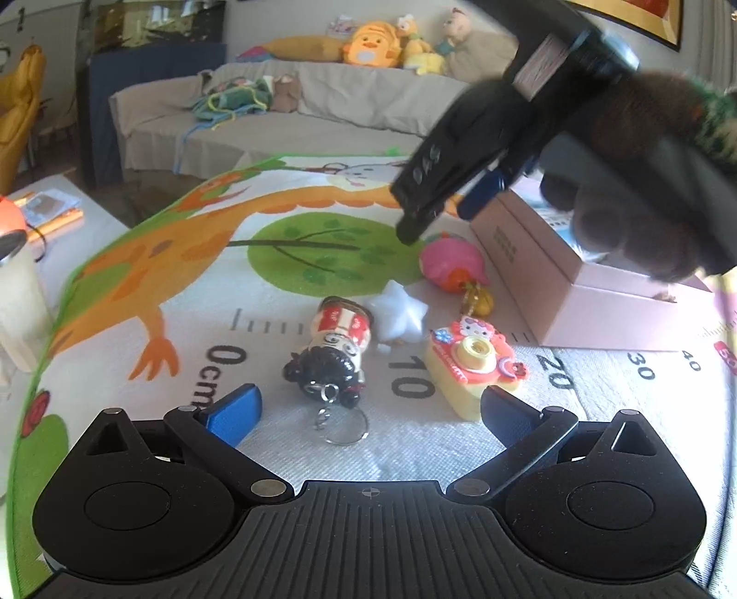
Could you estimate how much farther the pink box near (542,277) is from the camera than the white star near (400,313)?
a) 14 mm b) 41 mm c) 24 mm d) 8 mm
b
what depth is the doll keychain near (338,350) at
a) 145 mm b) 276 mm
a
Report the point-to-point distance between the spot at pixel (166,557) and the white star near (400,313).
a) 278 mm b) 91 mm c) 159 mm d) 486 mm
c
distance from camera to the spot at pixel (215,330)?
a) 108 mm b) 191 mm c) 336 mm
b
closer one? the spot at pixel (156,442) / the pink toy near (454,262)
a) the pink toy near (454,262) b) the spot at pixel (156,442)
b
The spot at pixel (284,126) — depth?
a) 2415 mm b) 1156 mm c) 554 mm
b
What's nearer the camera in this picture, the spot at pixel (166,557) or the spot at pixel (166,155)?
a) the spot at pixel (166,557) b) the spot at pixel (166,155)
a
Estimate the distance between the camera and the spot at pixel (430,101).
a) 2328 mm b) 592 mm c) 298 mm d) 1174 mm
d
